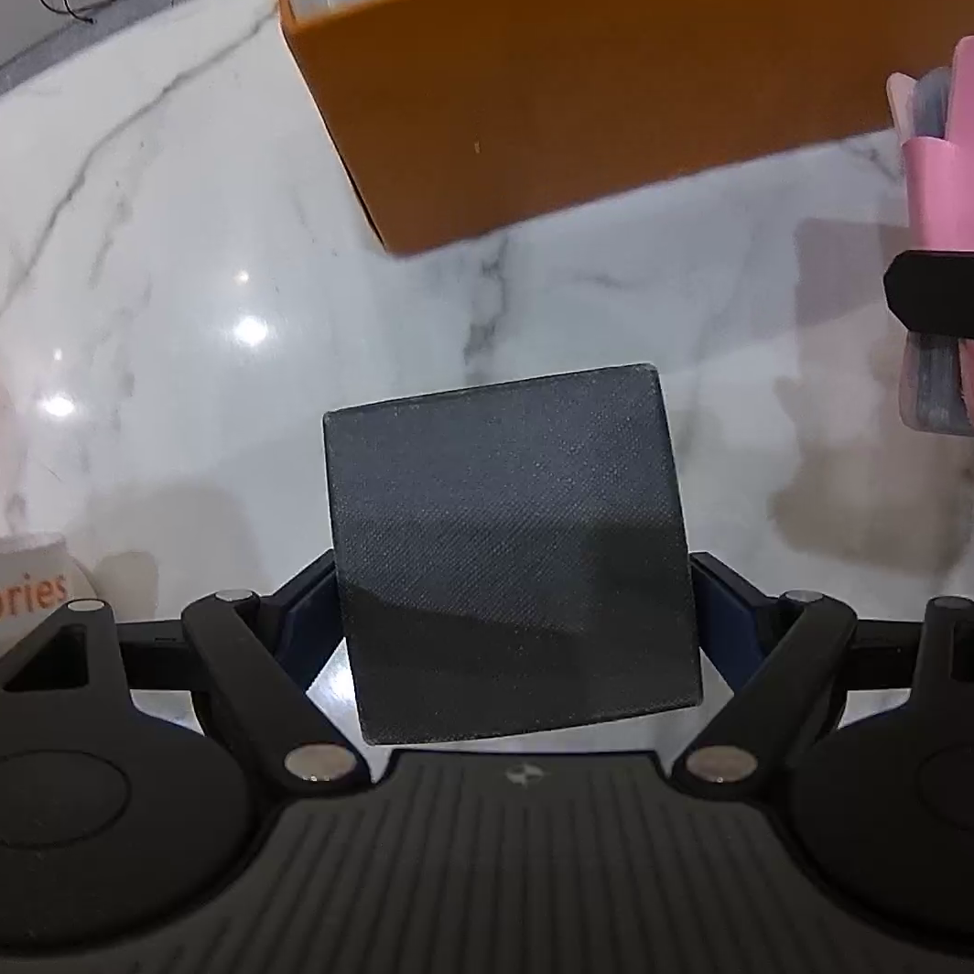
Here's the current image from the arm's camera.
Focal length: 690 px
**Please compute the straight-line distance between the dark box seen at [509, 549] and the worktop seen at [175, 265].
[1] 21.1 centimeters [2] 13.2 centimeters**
[1] 21.1 centimeters

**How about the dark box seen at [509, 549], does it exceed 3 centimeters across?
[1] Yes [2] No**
[1] Yes

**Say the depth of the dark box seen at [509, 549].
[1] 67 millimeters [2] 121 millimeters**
[2] 121 millimeters

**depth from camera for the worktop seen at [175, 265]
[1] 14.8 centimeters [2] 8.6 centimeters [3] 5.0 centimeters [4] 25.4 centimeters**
[4] 25.4 centimeters

